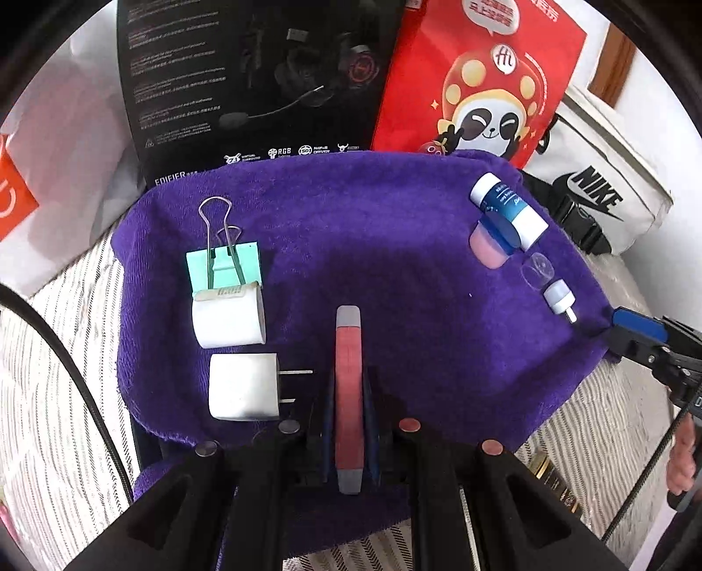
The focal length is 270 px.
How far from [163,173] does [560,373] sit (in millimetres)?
328

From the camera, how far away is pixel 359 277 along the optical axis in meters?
0.161

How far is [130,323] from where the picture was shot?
9.3 cm

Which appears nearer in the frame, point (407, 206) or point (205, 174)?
point (205, 174)

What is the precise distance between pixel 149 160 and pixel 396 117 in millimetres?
210

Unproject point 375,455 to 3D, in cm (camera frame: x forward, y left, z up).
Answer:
(6.9, -0.9, -4.4)

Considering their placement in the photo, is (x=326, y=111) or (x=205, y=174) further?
(x=326, y=111)

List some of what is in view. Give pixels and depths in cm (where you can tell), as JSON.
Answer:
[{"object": "white plug adapter", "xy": [244, 387], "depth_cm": 9.6}, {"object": "blue-and-white bottle", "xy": [511, 211], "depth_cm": 19.2}, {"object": "white tape roll", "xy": [231, 318], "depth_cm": 10.9}, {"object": "small white USB light", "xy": [560, 301], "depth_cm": 16.3}, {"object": "mint binder clip", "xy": [224, 263], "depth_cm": 13.3}, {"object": "clear cap", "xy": [538, 270]}]

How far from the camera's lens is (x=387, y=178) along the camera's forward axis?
19.7 centimetres

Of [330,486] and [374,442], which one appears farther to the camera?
[330,486]

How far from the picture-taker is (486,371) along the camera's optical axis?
14.2 centimetres

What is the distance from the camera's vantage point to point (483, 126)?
0.655ft

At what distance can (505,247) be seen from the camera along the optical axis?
16.3 centimetres

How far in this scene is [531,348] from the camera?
15.5cm

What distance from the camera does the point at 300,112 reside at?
0.172m

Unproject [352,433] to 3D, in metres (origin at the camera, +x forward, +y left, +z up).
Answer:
(0.100, -0.003, -0.052)

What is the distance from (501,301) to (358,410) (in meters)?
0.134

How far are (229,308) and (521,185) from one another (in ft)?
0.933
